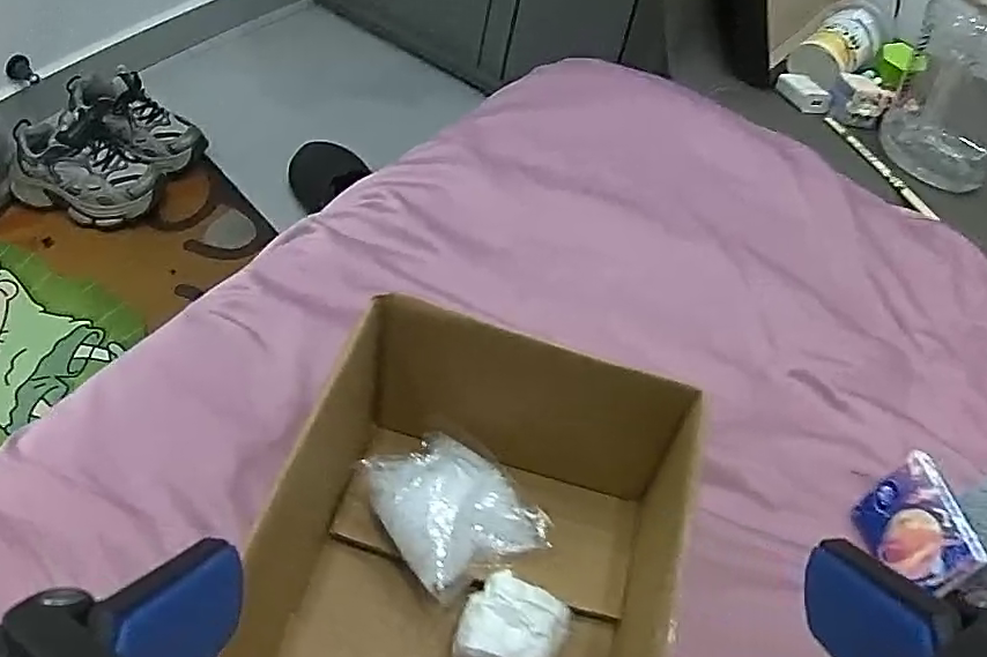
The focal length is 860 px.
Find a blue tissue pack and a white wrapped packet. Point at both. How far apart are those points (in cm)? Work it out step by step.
Blue tissue pack: pixel (919, 522), depth: about 40.7 cm
White wrapped packet: pixel (511, 626), depth: about 34.6 cm
Difference in the image plane: about 21.1 cm
Depth difference = 40.7 - 34.6 = 6.1 cm
Distance = sqrt(difference in the image plane^2 + depth difference^2) = sqrt(21.1^2 + 6.1^2) = 22.0 cm
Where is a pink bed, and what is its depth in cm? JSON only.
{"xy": [711, 266], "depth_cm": 54.9}
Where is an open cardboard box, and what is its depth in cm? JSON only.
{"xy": [295, 497], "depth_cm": 32.1}
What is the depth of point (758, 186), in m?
0.616
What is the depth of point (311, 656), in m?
0.345
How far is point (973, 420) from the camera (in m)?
0.505
